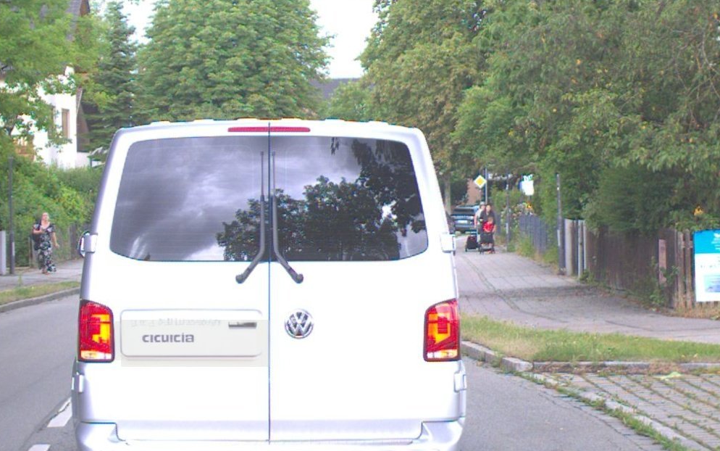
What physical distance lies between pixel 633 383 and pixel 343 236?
11.0 m

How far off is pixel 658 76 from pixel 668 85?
0.58 ft

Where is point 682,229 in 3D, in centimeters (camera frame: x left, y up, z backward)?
(-424, -5, -3258)

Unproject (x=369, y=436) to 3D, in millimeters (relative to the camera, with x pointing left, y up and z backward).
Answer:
(-40, -927, -10981)

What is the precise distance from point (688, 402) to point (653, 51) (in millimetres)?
11201

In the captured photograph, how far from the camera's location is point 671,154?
30.4m

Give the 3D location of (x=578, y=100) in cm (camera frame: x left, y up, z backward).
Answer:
(-291, 165, -3314)

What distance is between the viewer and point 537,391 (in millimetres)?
21019

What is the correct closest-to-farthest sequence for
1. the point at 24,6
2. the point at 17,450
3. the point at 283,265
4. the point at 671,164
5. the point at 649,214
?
the point at 283,265 < the point at 17,450 < the point at 671,164 < the point at 649,214 < the point at 24,6

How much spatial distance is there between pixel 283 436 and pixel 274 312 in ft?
1.79

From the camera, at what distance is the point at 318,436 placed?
36.0ft

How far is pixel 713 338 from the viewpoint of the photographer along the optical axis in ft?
86.5

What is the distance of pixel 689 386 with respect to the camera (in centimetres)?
2112

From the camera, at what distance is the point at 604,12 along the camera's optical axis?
31.5m

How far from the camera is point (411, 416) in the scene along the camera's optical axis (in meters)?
11.0

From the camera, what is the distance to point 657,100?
31.6 m

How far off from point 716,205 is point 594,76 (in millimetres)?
2324

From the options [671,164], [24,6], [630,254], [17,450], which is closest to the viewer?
[17,450]

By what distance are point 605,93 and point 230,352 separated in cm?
2138

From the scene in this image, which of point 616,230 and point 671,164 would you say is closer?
point 671,164

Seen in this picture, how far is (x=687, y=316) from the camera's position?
30165mm

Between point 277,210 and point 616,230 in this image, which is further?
point 616,230

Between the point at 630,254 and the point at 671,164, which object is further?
the point at 630,254
